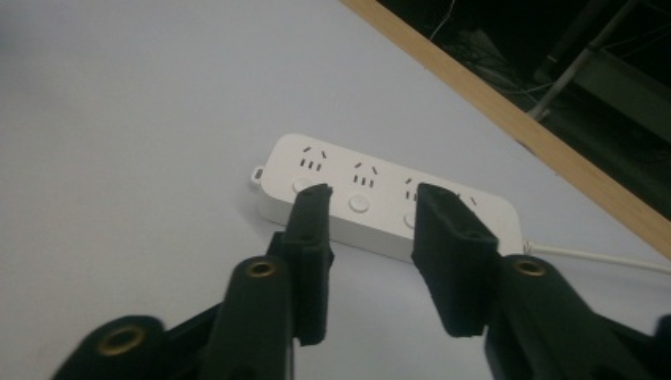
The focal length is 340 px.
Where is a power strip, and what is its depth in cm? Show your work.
Position in the image: (374, 198)
Endpoints: (375, 251), (401, 166)
Span in the image = √((401 - 375)² + (251 - 166)²) = 89 px
Physical span ≈ 7.1 cm
Depth = focal length · physical span / span in the image = 340 · 7.1 / 89 = 27.1 cm
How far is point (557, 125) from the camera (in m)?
1.615
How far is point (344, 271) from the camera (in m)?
0.246
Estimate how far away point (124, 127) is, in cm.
27.9
